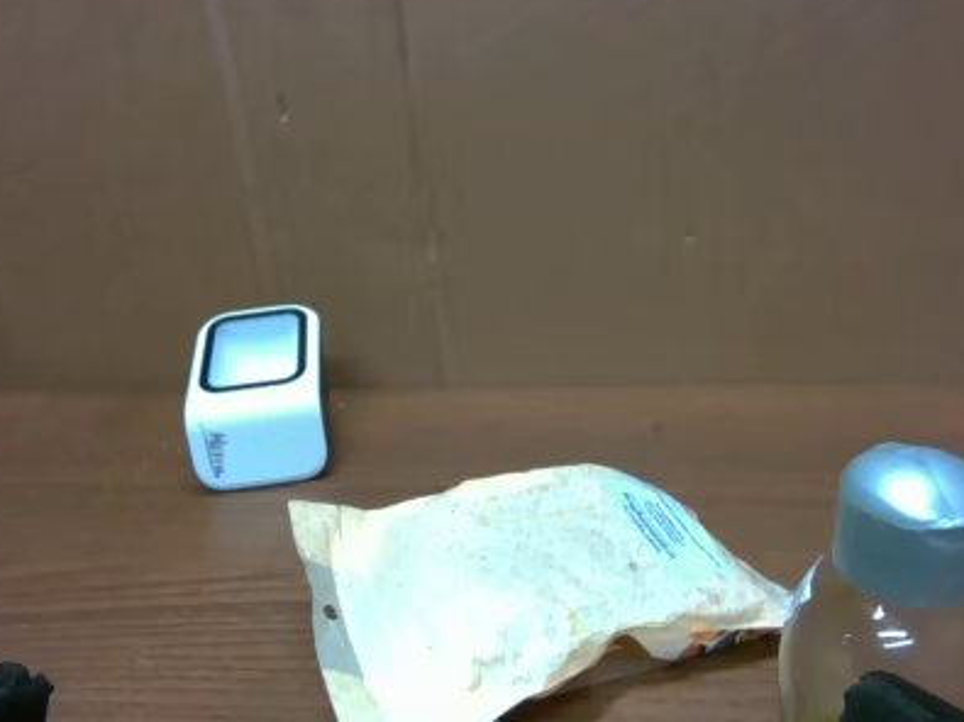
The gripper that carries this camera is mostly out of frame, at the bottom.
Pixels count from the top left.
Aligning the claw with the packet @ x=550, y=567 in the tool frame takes 4 cm to the right and 13 cm down.
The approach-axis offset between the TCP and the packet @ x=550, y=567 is 22 cm.
